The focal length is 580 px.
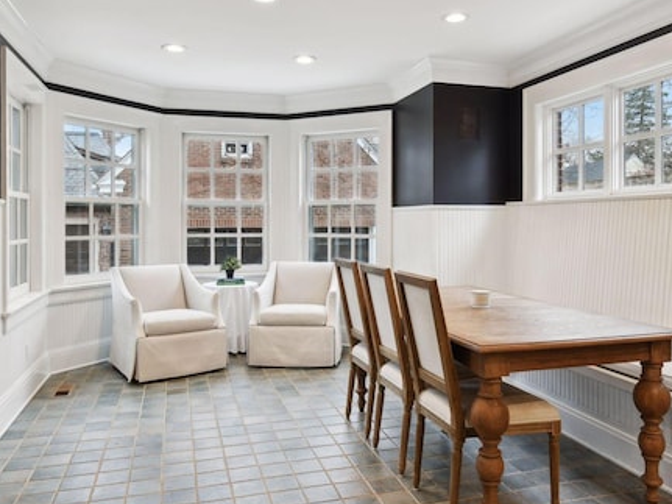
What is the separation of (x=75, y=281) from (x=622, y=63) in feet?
14.8

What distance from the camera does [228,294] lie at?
5346 mm

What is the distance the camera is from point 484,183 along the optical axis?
15.6 ft

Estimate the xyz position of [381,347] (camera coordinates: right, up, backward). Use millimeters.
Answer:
(246, -511, -3148)

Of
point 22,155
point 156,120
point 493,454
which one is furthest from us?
point 156,120

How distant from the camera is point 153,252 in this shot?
561 cm

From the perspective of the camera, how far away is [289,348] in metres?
4.91

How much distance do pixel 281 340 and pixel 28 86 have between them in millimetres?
2704

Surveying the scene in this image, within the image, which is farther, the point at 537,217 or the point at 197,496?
the point at 537,217

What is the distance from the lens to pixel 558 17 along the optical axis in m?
3.58

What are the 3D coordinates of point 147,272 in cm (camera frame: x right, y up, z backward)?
(-163, -17, -507)

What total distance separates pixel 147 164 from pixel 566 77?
378 cm

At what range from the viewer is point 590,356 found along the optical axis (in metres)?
2.43

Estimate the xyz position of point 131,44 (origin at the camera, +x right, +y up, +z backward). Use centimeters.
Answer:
(-149, 151, -420)

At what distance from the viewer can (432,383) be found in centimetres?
257

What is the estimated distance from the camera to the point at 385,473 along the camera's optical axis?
9.54 ft

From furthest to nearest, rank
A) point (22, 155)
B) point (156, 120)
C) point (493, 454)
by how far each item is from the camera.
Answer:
point (156, 120) → point (22, 155) → point (493, 454)

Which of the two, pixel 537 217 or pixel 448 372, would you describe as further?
pixel 537 217

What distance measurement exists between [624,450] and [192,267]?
163 inches

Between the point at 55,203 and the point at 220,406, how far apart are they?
7.20 ft

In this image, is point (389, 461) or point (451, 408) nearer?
point (451, 408)

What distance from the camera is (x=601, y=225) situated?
3.73 metres

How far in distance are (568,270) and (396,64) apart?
2.13m
